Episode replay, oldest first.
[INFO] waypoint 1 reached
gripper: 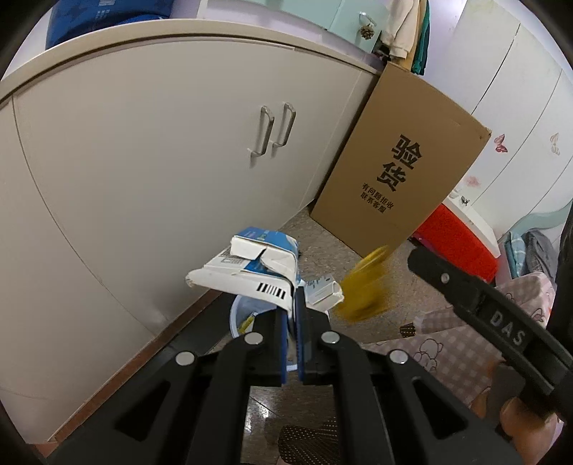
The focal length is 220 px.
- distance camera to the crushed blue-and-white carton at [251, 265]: 131 mm
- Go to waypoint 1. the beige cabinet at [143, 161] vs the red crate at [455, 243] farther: the red crate
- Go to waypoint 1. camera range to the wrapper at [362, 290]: 182 mm
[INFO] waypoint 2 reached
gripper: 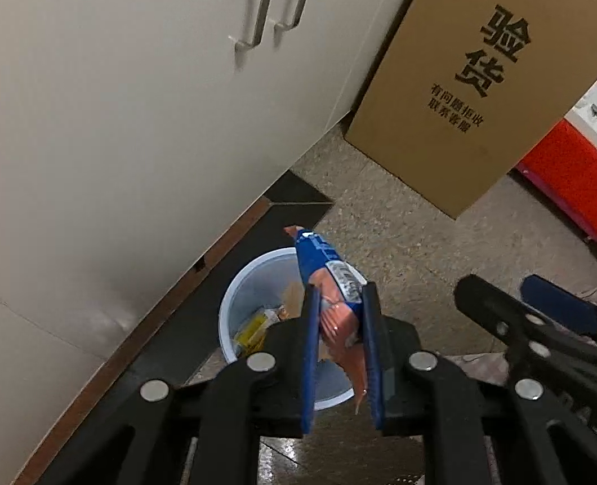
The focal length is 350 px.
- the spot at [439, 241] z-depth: 939 mm
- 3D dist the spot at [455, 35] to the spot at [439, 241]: 567 mm
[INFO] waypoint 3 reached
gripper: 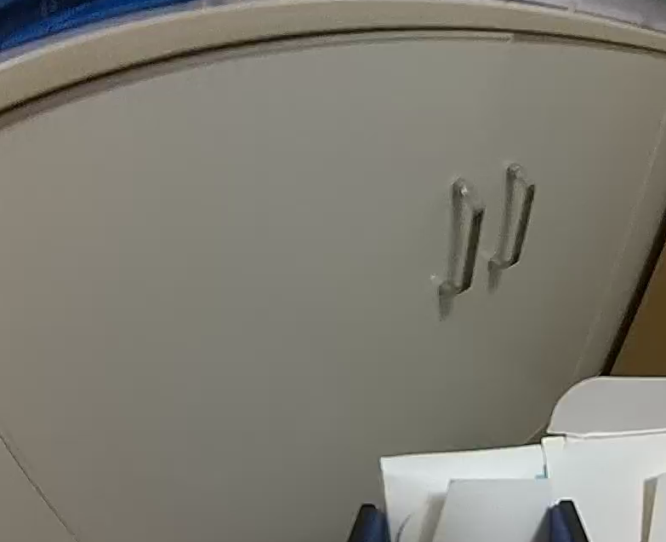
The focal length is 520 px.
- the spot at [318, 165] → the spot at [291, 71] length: 61 mm
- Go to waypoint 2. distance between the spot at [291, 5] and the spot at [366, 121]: 635 mm
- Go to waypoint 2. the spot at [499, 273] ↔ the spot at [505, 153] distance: 393 mm
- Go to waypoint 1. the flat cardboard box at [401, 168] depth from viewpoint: 716 mm
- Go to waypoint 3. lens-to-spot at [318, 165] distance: 298 mm
